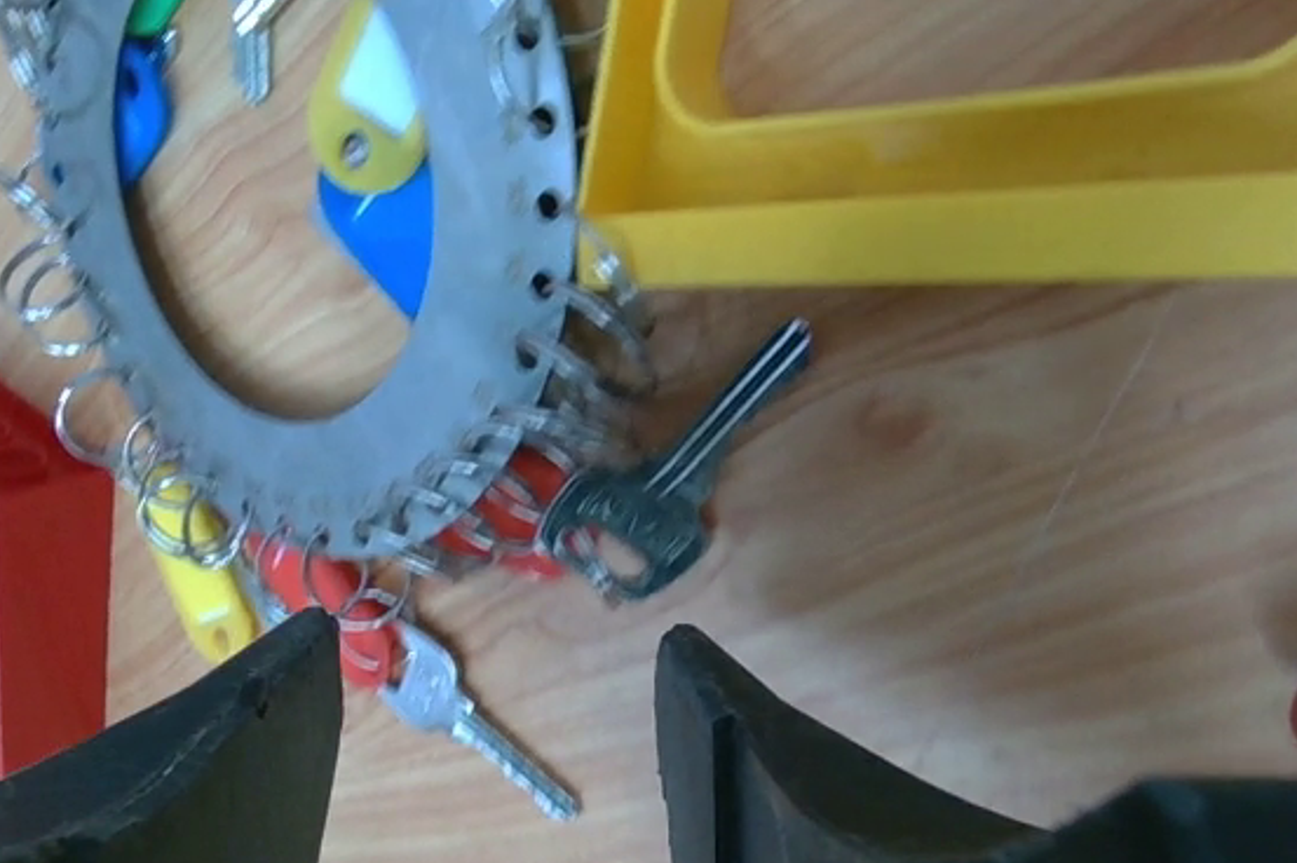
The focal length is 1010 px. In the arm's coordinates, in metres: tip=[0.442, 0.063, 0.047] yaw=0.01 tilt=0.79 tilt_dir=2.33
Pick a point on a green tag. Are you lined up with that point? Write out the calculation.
Green tag: at (155, 12)
Where the gripper would land if lowered straight down: (580, 584)
Gap right in the picture ≈ -0.093 m
Gap up in the picture ≈ 0.095 m
Picture right, in the arm's axes = (cos(yaw), sin(yaw)) = (cos(0.01), sin(0.01)) = (1.000, 0.010)
Picture up, in the arm's axes = (-sin(yaw), cos(yaw)) = (-0.010, 1.000)
Move = gap right · picture right + gap up · picture up = -0.093 · (1.000, 0.010) + 0.095 · (-0.010, 1.000) = (-0.094, 0.094) m
Target = tip + move = (0.442, 0.063) + (-0.094, 0.094) = (0.348, 0.157) m
Length of the move = √((-0.094)² + 0.094²) = 0.133 m
Lined up (within 0.02 m)? 0.133 ≥ 0.02, so no
